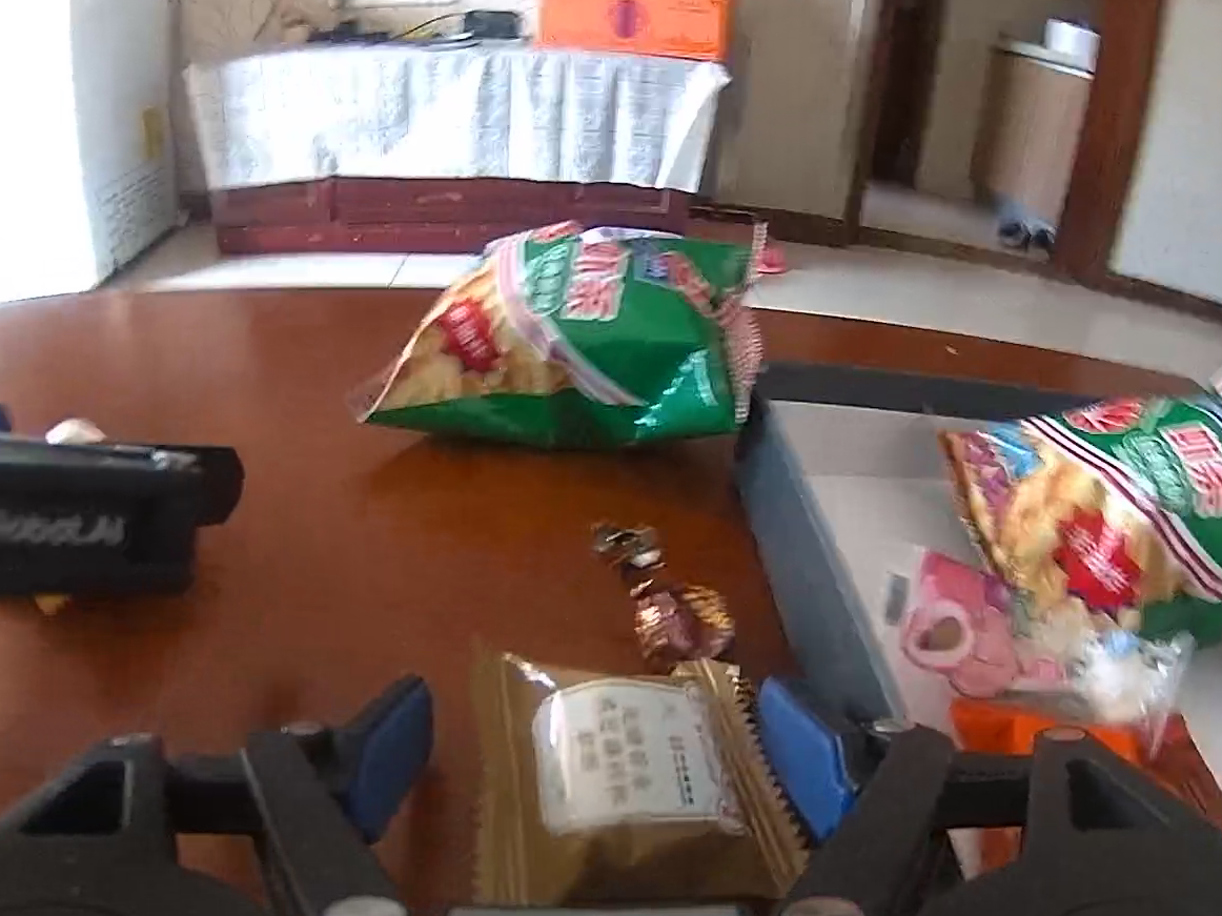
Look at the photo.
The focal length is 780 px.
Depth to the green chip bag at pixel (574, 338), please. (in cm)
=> Depth: 23.9 cm.
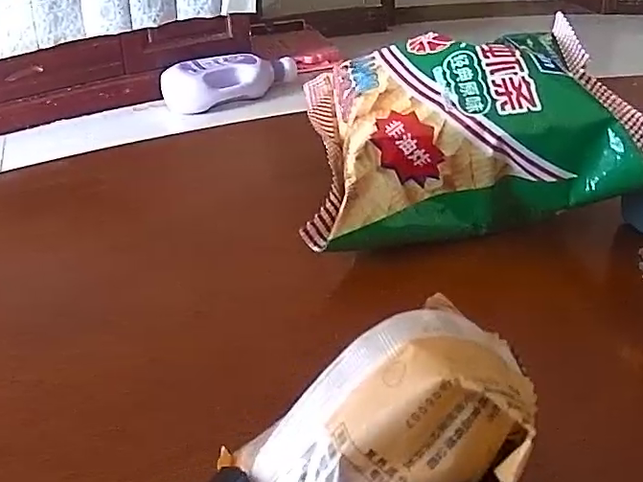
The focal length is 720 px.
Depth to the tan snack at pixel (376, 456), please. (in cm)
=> Depth: 12.1 cm.
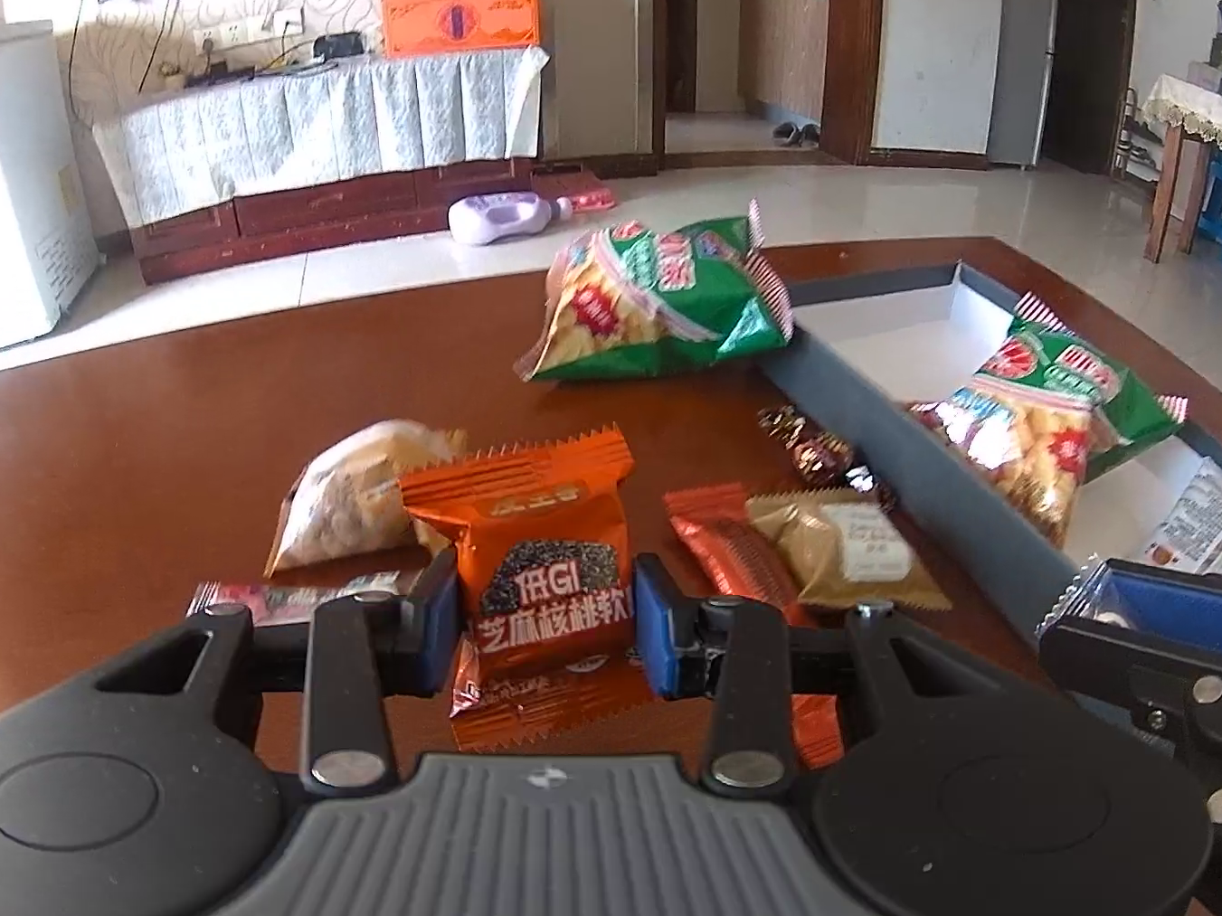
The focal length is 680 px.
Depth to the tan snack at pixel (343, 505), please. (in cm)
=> Depth: 23.9 cm.
